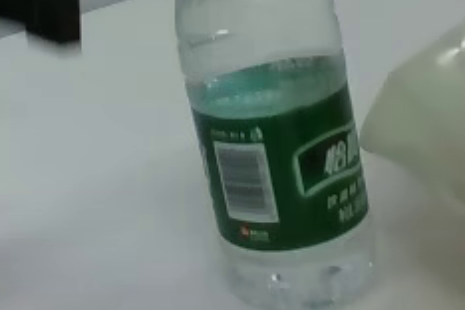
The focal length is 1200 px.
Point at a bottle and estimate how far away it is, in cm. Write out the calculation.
Location: (259, 28)
Edges: (186, 85), (343, 59)
Size in the image = √((343 − 186)² + (85 − 59)²) = 159 px
Real size ≈ 5.7 cm
Distance from the camera = focal length × real size / size in the image = 1200 × 5.7 / 159 = 43.0 cm
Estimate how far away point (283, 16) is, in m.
0.42
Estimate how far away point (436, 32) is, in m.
0.71
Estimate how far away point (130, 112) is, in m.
0.69
